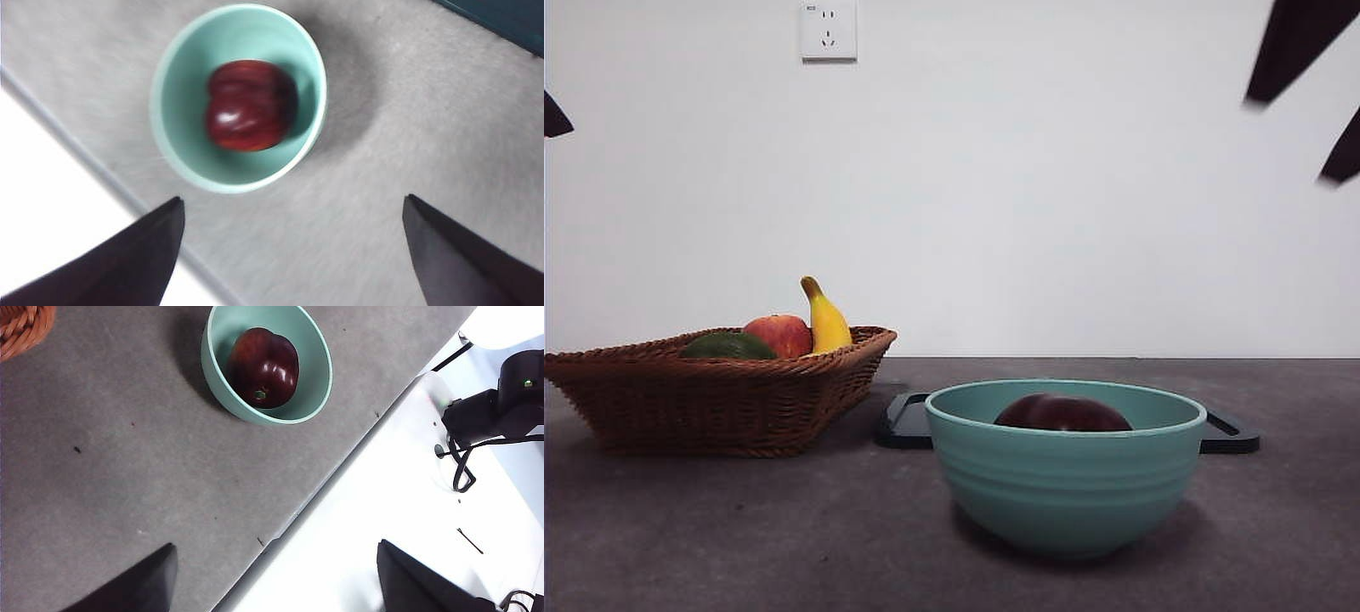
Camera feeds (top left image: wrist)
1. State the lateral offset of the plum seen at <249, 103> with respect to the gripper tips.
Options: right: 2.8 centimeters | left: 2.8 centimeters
left: 2.8 centimeters
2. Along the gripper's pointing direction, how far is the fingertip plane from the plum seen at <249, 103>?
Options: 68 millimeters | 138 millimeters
138 millimeters
